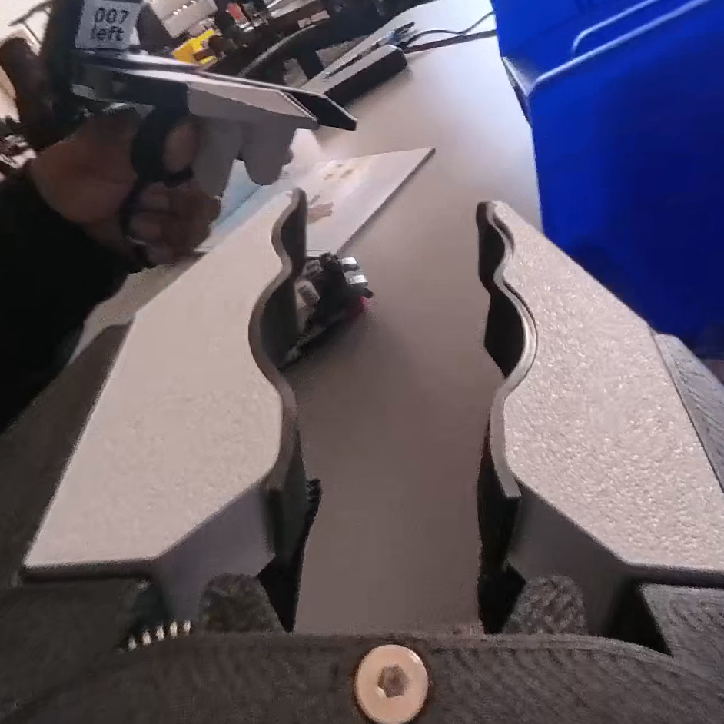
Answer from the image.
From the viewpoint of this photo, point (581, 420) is 3.2 inches away.
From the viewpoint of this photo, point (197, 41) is 95.7 inches away.
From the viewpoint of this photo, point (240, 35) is 71.3 inches away.
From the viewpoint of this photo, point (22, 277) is 14.9 inches away.
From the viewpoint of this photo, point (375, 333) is 12.2 inches away.
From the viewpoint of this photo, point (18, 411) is 16.3 inches away.
